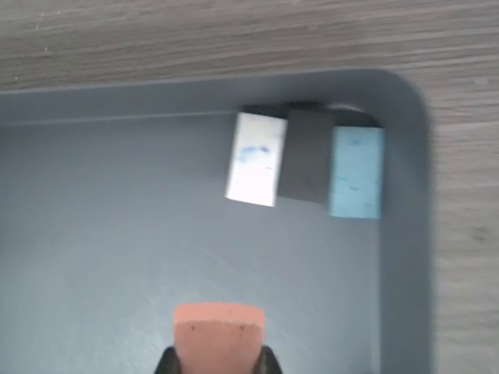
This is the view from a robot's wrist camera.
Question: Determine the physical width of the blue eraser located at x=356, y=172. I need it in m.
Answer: 0.026 meters, roughly.

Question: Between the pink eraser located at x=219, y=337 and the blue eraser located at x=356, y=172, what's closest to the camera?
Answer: The pink eraser is closest.

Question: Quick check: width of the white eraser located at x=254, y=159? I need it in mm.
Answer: Around 26 millimeters, I'd say.

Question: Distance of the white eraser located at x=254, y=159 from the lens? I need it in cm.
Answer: It's about 17.3 centimeters away.

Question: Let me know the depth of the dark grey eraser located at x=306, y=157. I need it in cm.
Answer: 17.1 centimeters, roughly.

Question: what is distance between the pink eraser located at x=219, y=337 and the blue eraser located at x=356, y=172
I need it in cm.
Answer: Estimated: 11.7 centimeters.

